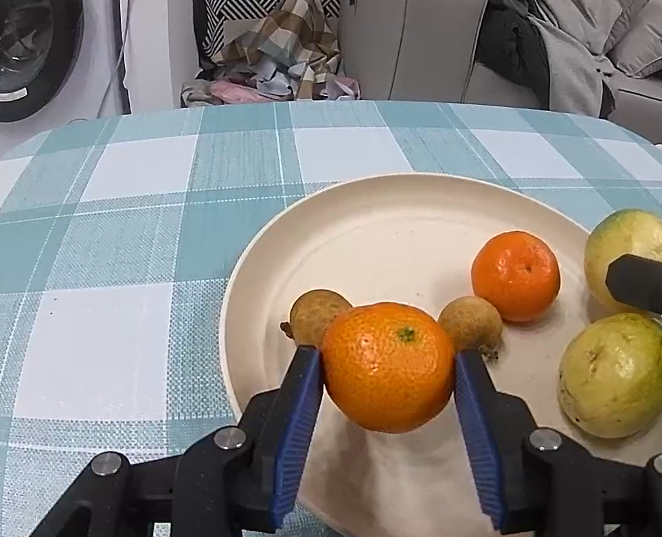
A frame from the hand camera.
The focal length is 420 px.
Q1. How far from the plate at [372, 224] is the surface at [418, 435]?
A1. 11.3 cm.

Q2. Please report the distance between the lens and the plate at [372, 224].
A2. 21.9 cm.

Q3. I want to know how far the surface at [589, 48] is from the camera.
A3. 89.4 cm.

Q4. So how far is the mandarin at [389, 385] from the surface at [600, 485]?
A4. 6.0 cm.

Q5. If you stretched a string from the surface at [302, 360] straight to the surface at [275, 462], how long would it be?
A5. 3.7 cm.

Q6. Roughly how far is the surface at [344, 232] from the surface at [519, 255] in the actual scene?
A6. 8.7 cm.

